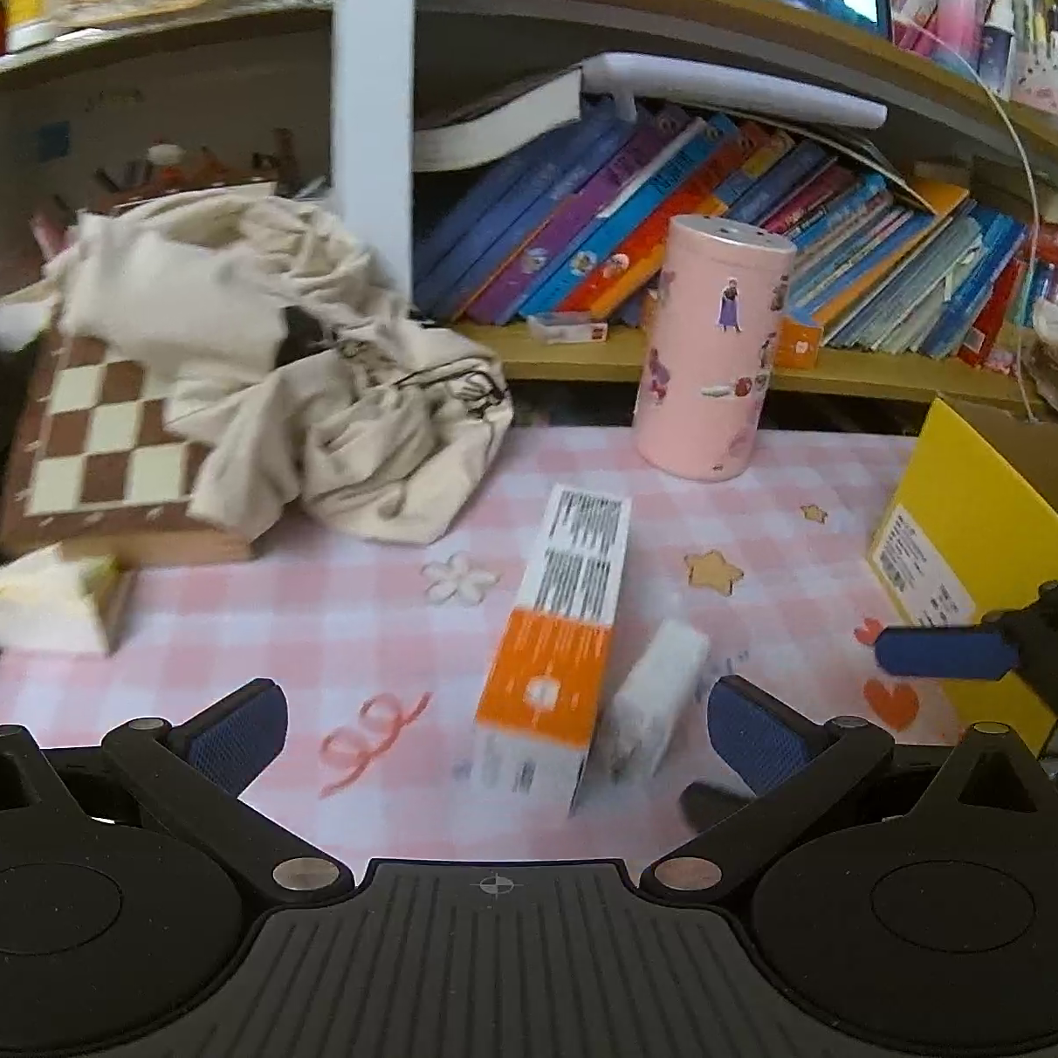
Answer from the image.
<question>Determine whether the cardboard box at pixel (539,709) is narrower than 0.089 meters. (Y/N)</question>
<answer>Y</answer>
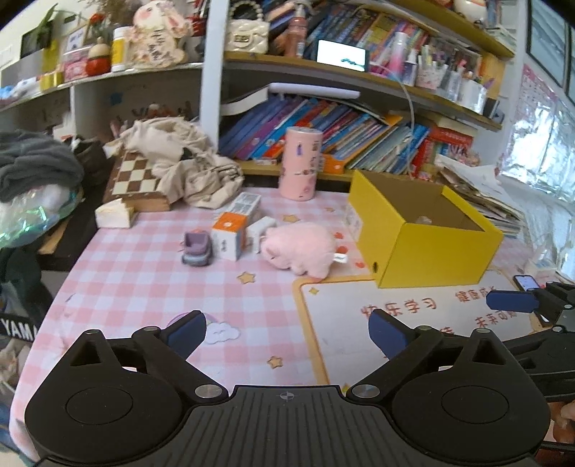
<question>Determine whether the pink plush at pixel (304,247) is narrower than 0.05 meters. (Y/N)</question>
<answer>N</answer>
